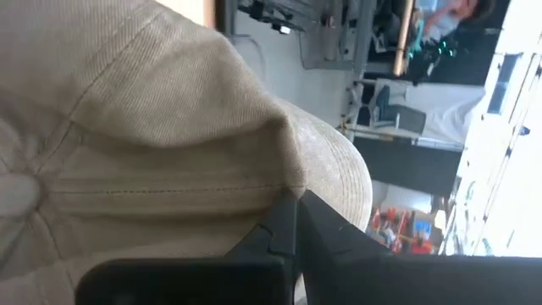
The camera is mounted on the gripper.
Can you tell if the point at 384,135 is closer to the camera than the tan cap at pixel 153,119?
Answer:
nope
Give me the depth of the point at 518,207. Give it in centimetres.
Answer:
Roughly 269.4 centimetres.
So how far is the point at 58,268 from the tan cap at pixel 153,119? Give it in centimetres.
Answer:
About 9.0 centimetres apart.
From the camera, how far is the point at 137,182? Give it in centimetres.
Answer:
It's roughly 12.7 centimetres from the lens.
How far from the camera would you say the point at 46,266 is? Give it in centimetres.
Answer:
The camera is 13.2 centimetres from the point at 46,266.
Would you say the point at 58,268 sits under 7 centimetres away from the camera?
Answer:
nope
